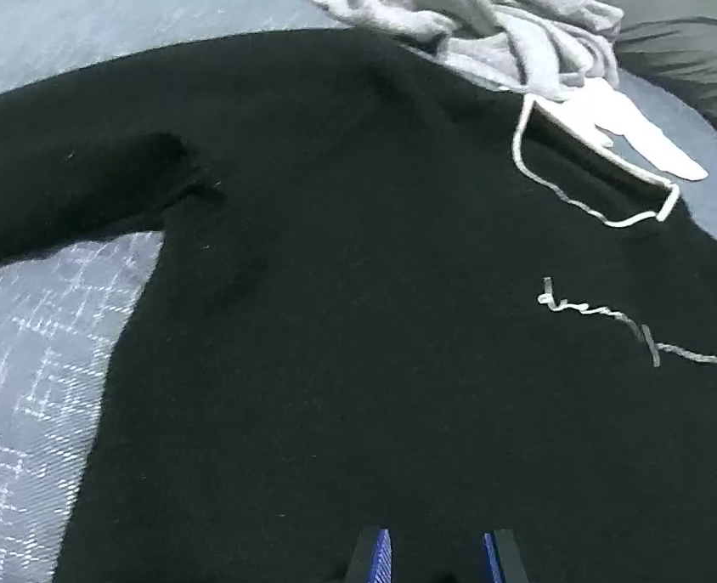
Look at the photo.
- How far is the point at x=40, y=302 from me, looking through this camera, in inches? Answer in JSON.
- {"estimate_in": 6.5}
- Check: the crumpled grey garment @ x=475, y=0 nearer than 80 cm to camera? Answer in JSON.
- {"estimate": true}
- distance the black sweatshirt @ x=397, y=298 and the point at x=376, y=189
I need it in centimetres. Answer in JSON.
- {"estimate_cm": 6.5}
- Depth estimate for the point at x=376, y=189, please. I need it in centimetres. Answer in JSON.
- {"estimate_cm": 24.8}
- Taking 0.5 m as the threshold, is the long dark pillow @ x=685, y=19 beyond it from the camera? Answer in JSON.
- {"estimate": true}
